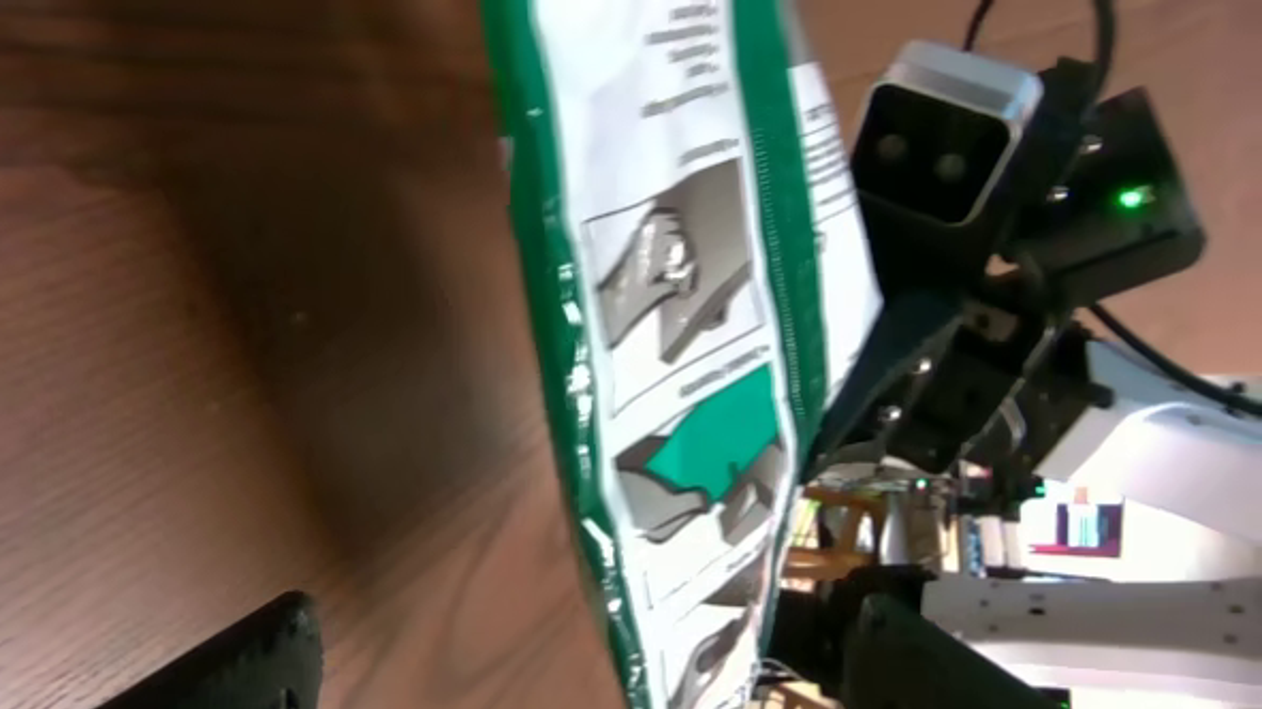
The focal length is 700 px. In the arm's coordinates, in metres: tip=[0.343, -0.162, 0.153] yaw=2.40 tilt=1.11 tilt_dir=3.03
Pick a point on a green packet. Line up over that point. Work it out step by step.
Green packet: pixel (703, 300)
Spot straight below the gripper: (50, 539)
Offset right in the image ≈ 0.046 m
Offset up in the image ≈ 0.055 m
Image right, in the arm's axes = (cos(yaw), sin(yaw)) = (cos(2.40), sin(2.40)) = (-0.737, 0.675)
Image up, in the arm's axes = (-sin(yaw), cos(yaw)) = (-0.675, -0.737)
Move = offset right × image right + offset up × image up = 0.046 × (-0.737, 0.675) + 0.055 × (-0.675, -0.737) = (-0.071, -0.009) m
New position = tip + move = (0.343, -0.162) + (-0.071, -0.009) = (0.272, -0.171) m
Distance to move = √((-0.071)² + (-0.009)²) = 0.072 m
Lined up before the move (within 0.02 m)? 0.072 ≥ 0.02, so no
